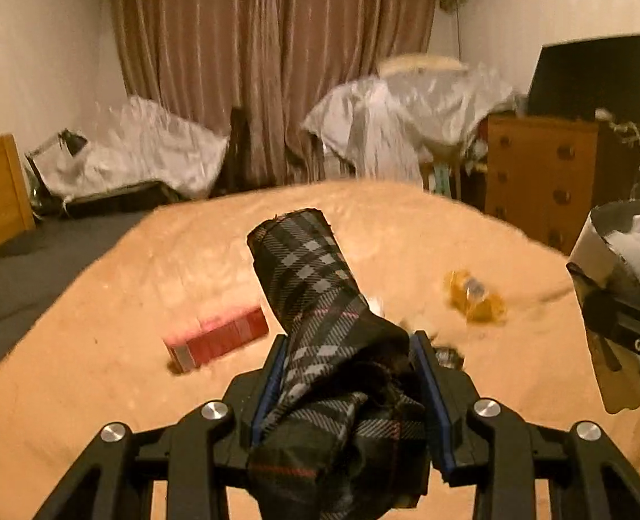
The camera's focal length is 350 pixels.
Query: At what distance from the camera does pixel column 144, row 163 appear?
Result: roughly 6.0 ft
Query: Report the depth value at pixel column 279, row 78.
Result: roughly 7.4 ft
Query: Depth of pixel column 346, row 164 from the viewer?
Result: roughly 7.1 ft
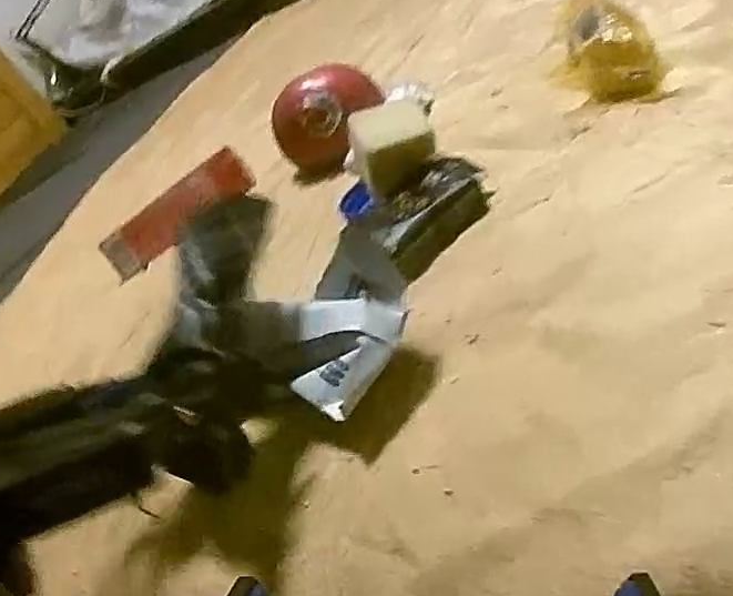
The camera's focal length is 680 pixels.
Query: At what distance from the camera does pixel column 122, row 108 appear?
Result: roughly 5.1 ft
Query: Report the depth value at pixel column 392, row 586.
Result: roughly 0.6 ft
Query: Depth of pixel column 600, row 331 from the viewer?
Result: roughly 0.7 ft
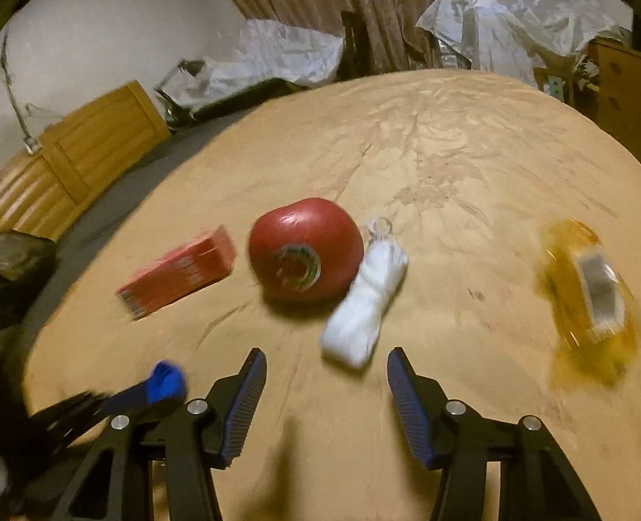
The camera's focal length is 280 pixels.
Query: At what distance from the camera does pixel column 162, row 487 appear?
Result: roughly 0.4 ft
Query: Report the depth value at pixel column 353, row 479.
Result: roughly 0.3 ft
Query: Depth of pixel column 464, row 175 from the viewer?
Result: roughly 0.9 ft
